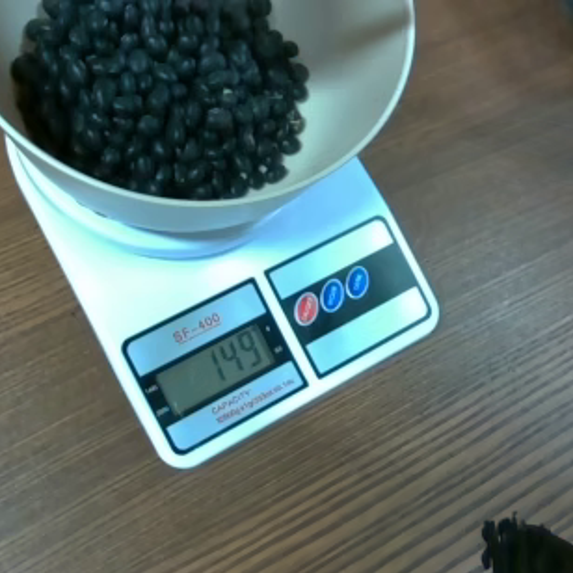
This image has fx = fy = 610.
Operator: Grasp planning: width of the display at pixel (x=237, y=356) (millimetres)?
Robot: Around 21 millimetres
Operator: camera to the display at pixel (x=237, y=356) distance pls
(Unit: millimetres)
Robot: Around 272 millimetres
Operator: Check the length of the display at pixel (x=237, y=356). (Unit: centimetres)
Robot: Around 5.1 centimetres
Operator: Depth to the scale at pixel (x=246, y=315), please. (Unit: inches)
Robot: Around 10.8 inches
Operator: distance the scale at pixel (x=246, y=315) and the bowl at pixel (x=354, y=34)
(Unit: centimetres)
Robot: Around 12.8 centimetres
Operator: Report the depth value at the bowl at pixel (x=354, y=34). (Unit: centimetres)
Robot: Around 25.5 centimetres
